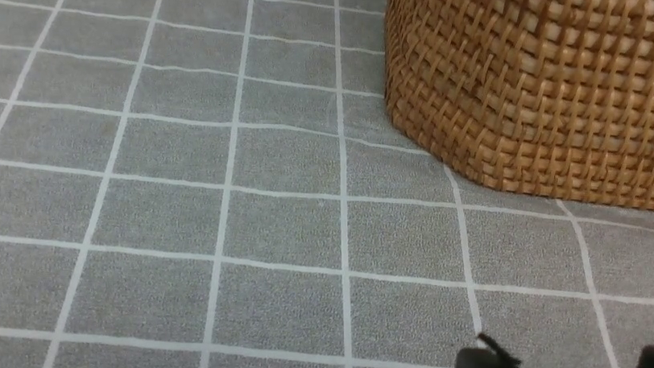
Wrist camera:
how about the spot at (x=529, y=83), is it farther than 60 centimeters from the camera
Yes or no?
no
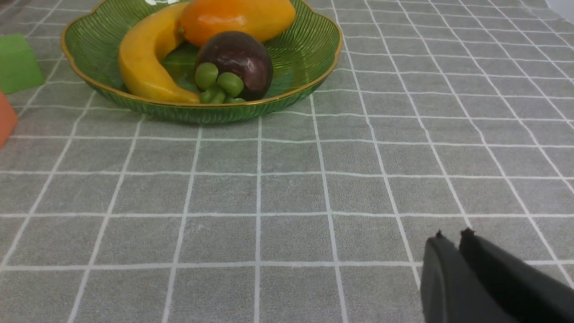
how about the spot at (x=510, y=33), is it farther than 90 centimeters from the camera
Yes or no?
no
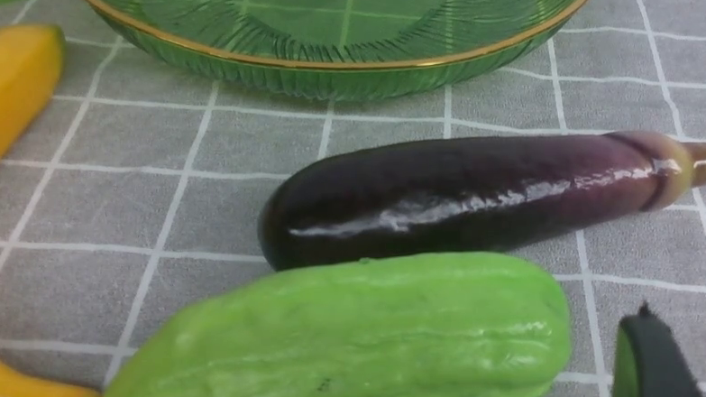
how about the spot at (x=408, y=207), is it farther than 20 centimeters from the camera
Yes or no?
yes
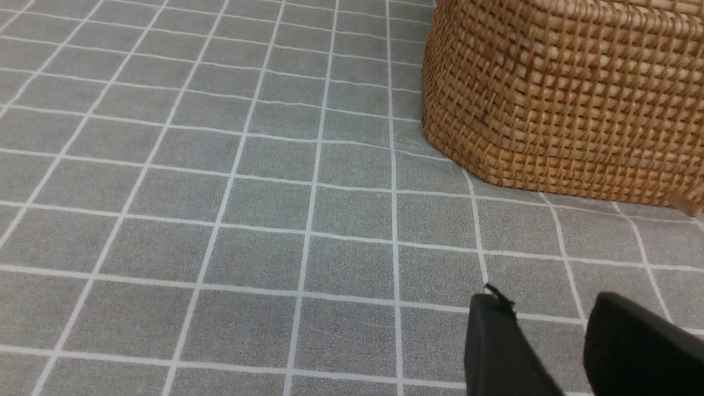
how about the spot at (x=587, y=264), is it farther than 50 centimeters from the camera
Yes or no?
no
